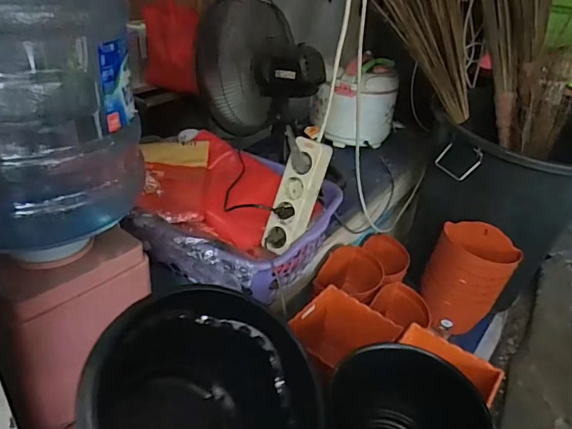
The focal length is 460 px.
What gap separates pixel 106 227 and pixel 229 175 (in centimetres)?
34.0

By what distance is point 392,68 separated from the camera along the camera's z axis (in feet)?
4.484

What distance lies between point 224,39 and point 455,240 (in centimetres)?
73.1

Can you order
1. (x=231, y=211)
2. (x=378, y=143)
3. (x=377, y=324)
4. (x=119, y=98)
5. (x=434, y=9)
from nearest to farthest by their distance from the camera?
(x=119, y=98) < (x=231, y=211) < (x=377, y=324) < (x=434, y=9) < (x=378, y=143)

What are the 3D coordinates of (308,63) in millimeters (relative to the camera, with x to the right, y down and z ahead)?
(50, -331, 1014)

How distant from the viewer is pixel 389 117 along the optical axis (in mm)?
1399

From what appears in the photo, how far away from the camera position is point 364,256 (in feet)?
3.837

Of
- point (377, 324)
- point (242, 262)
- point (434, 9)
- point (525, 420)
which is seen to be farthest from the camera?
point (525, 420)

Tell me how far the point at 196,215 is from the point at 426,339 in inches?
18.73

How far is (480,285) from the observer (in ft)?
3.840

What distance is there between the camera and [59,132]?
0.535m

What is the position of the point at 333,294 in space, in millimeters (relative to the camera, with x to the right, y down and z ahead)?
(101, 169, 970)

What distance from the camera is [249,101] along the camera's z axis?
109.6 cm

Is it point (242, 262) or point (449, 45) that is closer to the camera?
point (242, 262)

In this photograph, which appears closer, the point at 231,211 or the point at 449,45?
the point at 231,211

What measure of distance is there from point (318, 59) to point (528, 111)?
615 millimetres

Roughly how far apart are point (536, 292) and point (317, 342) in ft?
5.718

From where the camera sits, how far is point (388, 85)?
1.331 metres

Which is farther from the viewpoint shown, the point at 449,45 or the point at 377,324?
the point at 449,45

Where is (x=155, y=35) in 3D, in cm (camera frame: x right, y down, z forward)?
(-53.2, -73.6, 192.9)

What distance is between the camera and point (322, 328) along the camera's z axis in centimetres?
100.5

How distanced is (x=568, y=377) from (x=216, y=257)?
157.5 cm

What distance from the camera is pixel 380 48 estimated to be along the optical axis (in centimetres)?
154.0
